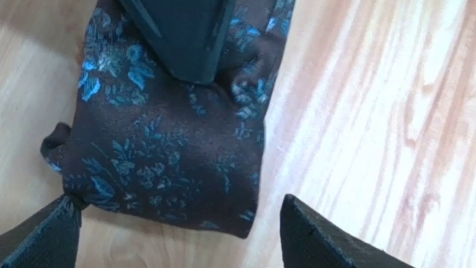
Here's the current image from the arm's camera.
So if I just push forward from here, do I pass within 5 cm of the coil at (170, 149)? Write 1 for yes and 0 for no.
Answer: 1
